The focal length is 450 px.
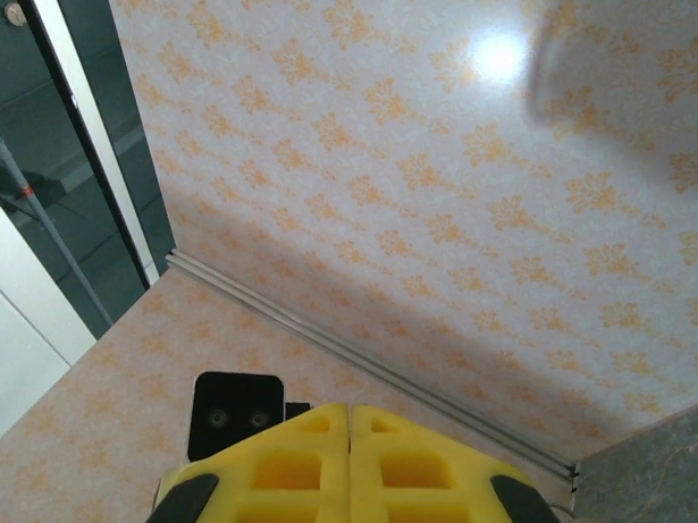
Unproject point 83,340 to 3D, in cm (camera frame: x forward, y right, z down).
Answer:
(255.5, -152.9, 45.7)

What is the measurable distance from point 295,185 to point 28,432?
0.647 metres

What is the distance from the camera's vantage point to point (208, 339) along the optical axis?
930 millimetres

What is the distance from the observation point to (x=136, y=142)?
2.868 metres

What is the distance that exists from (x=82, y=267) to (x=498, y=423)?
3110mm

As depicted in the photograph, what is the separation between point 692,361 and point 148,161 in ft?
10.531

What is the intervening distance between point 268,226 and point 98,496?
0.534 metres

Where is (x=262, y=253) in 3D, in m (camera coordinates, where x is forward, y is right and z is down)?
(0.859, -0.166, -0.016)

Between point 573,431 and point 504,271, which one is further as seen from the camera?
point 573,431

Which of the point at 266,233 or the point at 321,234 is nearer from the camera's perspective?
the point at 321,234

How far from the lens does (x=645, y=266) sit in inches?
19.26

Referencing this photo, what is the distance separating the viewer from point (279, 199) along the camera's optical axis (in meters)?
0.719

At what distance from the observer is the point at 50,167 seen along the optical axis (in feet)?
7.576

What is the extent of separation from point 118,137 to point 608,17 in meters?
2.923

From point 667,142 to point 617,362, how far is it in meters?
0.344

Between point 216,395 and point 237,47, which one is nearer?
point 216,395

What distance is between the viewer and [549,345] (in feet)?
2.154

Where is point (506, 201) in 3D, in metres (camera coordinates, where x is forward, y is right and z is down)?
(0.518, 0.186, -0.071)

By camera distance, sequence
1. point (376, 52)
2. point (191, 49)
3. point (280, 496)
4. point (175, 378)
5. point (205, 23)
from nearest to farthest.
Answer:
1. point (280, 496)
2. point (376, 52)
3. point (205, 23)
4. point (191, 49)
5. point (175, 378)

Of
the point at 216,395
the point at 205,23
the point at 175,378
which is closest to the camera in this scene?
the point at 216,395

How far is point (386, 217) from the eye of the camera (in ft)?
2.076

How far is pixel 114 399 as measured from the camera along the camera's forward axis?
83.6 centimetres

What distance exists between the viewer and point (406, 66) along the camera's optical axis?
0.462 metres
